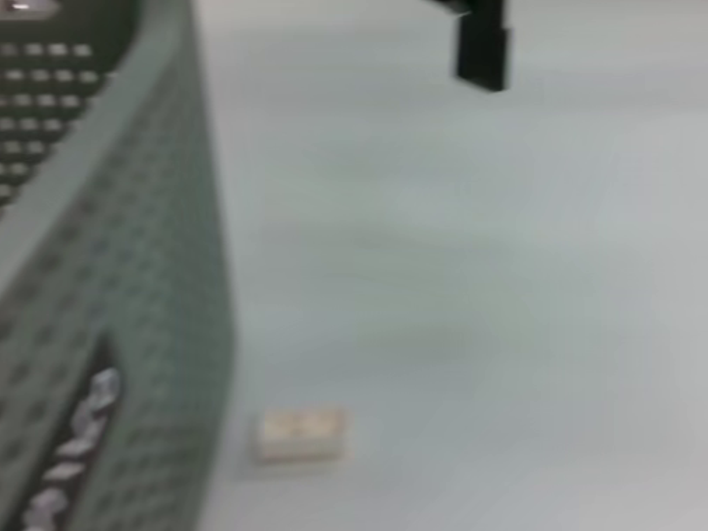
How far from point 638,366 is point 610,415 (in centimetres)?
3.0

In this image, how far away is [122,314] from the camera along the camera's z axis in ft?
0.670

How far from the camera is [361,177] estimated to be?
1.514ft

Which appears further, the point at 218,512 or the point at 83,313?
the point at 218,512

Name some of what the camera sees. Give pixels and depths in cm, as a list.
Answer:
- white block (302, 433): 30.1 cm
- bin wall (45, 303): 16.6 cm

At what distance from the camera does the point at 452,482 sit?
0.293m

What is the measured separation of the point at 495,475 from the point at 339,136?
260 millimetres

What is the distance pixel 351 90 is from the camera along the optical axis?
0.548m

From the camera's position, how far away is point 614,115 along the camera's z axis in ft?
1.641

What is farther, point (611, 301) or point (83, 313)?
point (611, 301)

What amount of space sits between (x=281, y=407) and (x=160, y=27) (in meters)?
0.159

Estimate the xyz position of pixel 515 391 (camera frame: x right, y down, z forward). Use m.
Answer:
(0.062, 0.048, 0.326)

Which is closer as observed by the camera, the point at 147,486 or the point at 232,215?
the point at 147,486

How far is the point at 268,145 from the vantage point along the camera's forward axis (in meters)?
0.496

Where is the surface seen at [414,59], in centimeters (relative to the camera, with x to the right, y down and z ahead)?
(4.0, -13.8, 57.9)

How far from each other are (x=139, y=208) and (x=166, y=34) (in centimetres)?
4.4

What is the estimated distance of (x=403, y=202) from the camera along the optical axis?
1.442 ft

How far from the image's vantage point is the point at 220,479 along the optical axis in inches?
11.79
